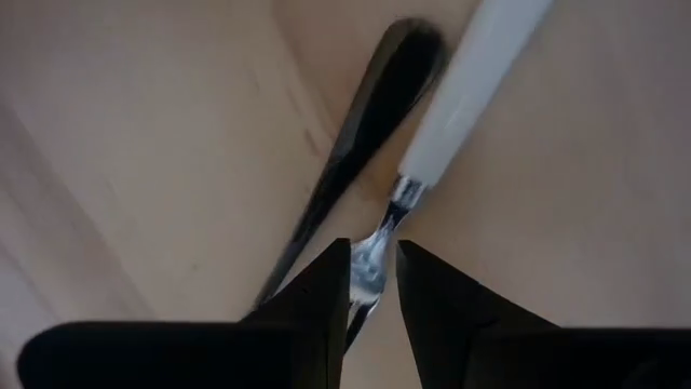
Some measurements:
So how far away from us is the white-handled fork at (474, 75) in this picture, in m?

0.11 m

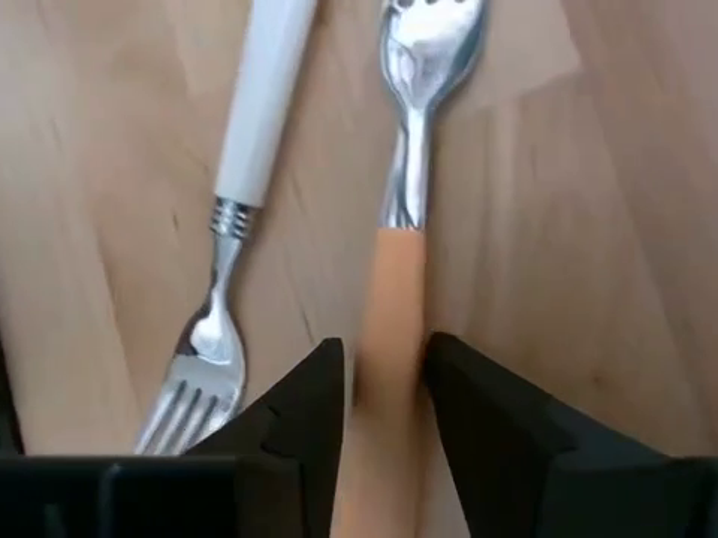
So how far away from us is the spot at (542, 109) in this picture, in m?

0.08 m

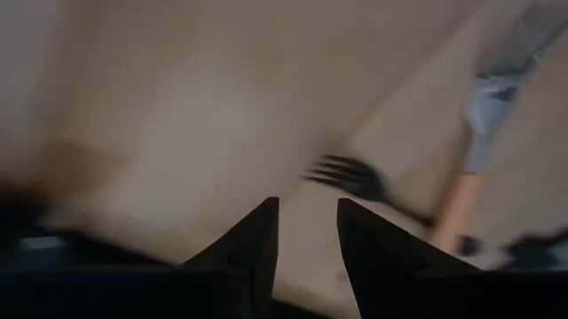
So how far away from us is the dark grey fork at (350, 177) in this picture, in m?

0.18 m

